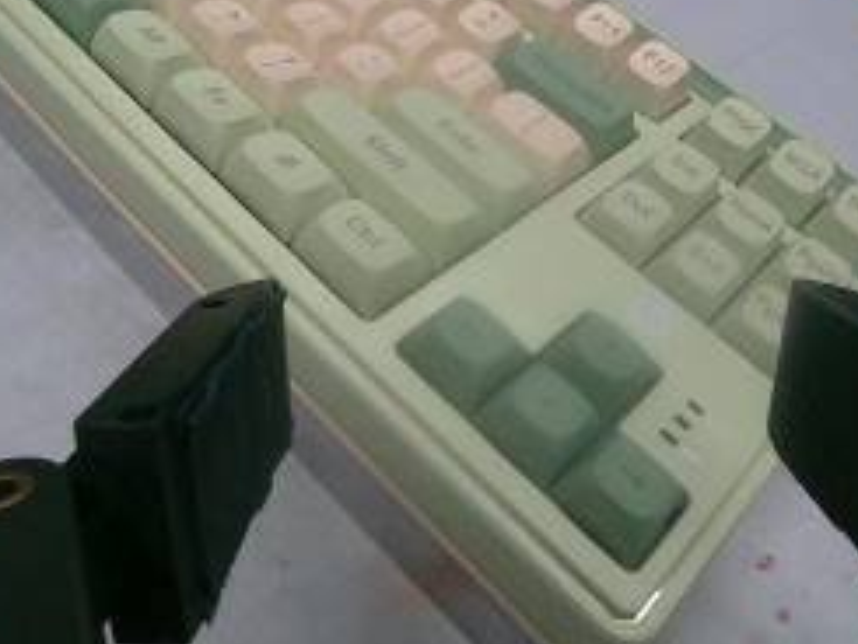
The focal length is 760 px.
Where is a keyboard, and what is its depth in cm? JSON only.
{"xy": [393, 124], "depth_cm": 17.3}
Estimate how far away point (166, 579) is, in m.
0.07
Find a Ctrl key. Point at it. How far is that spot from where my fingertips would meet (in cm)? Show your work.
Where the fingertips would meet: pixel (531, 352), depth ~ 11.2 cm
Ctrl key: pixel (355, 250), depth ~ 14.5 cm
Forward = object depth - fingertip depth = 14.5 - 11.2 = 3.3 cm
Right of the fingertips ~ -3.1 cm
Down from the fingertips ~ -1.7 cm
Distance = sqrt(forward**2 + right**2 + down**2) = sqrt(3.3**2 + (-3.1)**2 + (-1.7)**2) = 4.8 cm
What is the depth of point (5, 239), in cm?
15.9
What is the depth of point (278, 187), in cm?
15.0
